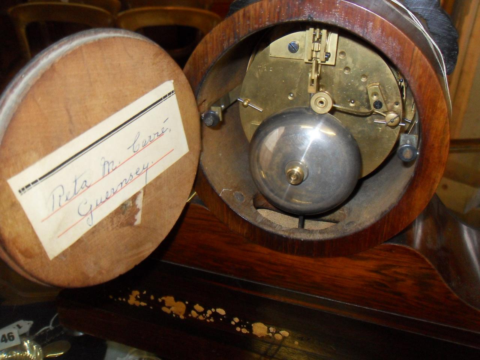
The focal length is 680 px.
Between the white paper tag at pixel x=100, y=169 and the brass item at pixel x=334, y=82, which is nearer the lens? the white paper tag
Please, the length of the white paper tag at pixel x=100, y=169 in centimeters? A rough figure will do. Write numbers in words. eight centimetres
